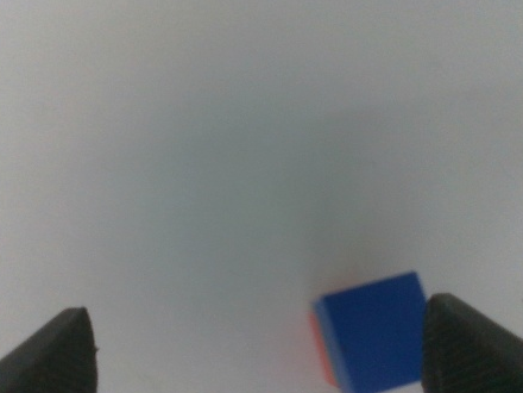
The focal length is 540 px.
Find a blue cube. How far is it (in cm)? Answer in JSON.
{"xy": [369, 317], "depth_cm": 29.8}
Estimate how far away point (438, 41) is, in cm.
48.1
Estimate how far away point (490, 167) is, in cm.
43.9
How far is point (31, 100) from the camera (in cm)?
45.3
